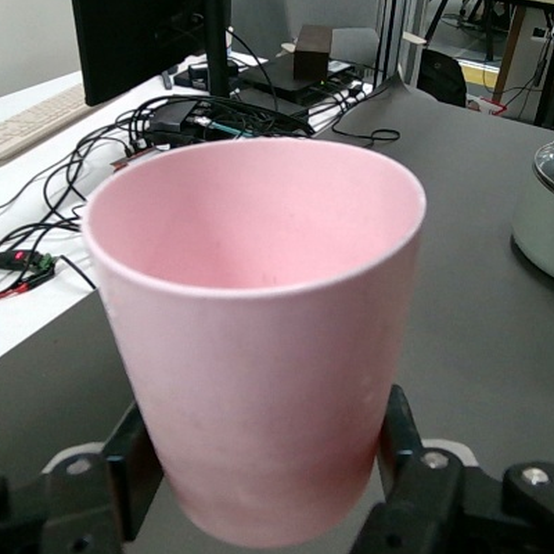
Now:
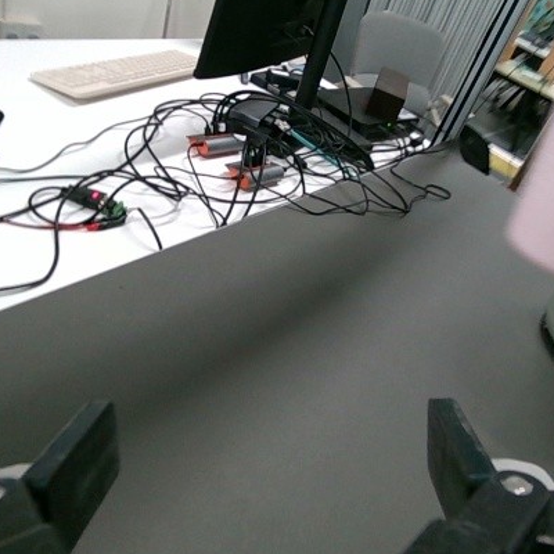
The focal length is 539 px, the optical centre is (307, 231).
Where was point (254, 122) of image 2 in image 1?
[174, 127]
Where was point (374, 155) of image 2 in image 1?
[314, 119]
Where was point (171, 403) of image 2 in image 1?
hidden
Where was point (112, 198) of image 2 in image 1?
[37, 253]
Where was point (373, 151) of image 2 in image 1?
[311, 115]
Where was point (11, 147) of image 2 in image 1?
out of view
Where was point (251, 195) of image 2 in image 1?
hidden
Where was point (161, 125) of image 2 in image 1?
[85, 160]
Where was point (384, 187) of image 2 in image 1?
hidden
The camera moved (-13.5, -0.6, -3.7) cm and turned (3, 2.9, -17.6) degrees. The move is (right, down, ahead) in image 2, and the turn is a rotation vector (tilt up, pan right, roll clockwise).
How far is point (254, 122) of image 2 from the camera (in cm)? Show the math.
In image 1: (174, 127)
Lens distortion: small
Corrected for the turn = (174, 127) rotated by (-3, -2.9, 17.6) degrees = (180, 115)
Disparity in x = 180 − 254 = -74 px
Pixels from centre = 180 − 307 = -127 px
Depth = (focal length × move right − pixels from centre × move ahead) ÷ disparity = (539 × (-13.5) − (-127) × (-3.7)) ÷ (-74) = (-7276.5 − 469.9) ÷ (-74) = -7746.4 ÷ (-74) = 104.7 cm
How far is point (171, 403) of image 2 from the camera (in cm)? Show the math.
In image 1: hidden, so can't triangulate
Estimated depth ≈ 54.4 cm
